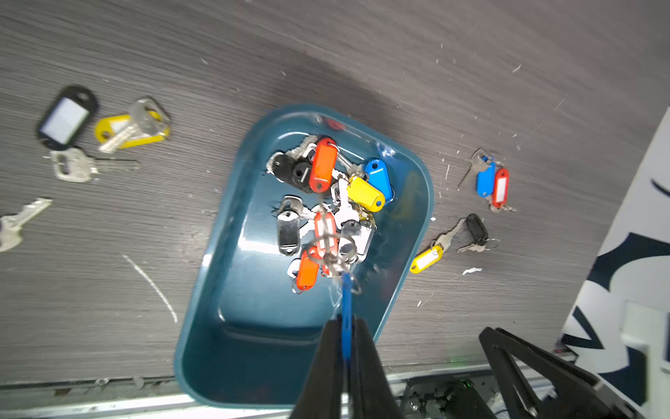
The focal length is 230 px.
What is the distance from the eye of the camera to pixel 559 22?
10.84 inches

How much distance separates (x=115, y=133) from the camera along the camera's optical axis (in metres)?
0.181

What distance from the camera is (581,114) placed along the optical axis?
1.060 ft

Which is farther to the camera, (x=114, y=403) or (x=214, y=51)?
(x=114, y=403)

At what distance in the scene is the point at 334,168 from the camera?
230mm

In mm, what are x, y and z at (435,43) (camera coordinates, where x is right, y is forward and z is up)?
(97, 237, 151)

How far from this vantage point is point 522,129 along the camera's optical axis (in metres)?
0.299

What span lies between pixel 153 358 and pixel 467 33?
45.0cm

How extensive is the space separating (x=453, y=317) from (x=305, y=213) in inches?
10.89

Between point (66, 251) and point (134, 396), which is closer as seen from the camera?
point (66, 251)

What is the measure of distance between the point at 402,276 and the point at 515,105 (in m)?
0.247

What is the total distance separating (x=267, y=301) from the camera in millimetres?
250

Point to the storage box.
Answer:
(224, 232)

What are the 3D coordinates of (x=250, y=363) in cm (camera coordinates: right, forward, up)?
(-8.6, 22.3, -14.4)

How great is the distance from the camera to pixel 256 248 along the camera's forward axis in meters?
0.234

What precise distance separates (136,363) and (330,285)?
20.5cm

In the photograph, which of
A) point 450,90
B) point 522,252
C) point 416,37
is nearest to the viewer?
point 416,37

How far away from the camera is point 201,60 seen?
186mm
